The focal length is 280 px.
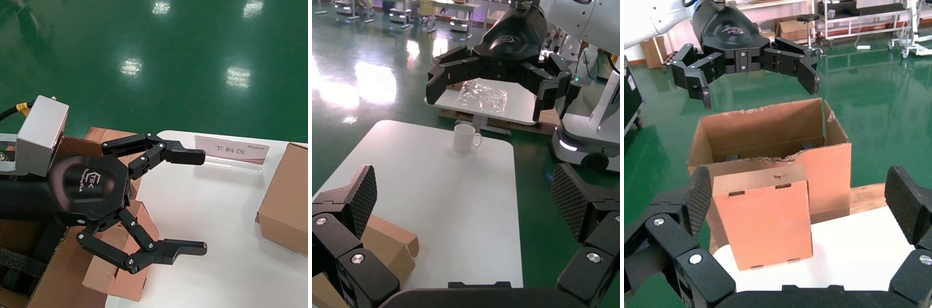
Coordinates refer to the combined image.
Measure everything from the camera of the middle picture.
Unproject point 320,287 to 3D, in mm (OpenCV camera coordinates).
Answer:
(-270, 249, 492)

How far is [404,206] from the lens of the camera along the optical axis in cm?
79.6

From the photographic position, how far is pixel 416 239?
2.039 feet

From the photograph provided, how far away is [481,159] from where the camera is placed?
3.479ft

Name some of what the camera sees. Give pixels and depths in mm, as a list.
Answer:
- white mug (465, 138): 1053 mm

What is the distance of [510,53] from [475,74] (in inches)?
1.77

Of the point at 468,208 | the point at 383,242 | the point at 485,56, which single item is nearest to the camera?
the point at 485,56

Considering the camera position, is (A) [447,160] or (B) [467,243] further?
(A) [447,160]

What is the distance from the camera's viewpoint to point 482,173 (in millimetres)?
980

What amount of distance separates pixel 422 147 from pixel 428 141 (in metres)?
0.06

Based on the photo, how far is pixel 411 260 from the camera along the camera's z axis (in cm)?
59.7

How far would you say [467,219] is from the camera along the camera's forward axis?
787mm

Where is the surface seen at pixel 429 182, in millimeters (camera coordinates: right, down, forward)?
(-120, 93, 902)

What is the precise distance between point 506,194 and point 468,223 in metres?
0.19

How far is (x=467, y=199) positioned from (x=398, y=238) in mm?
294

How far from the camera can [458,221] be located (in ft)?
2.54

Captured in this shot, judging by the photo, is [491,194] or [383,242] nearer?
[383,242]

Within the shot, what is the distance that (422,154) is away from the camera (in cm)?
104.0
